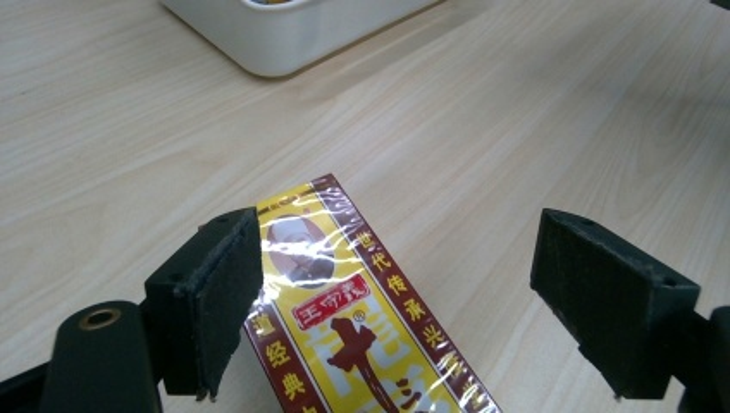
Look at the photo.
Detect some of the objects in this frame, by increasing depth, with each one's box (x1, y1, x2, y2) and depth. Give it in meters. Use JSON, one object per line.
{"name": "yellow and brown box", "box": [244, 176, 499, 413], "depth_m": 0.128}
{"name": "white plastic bin", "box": [162, 0, 439, 77], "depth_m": 0.199}

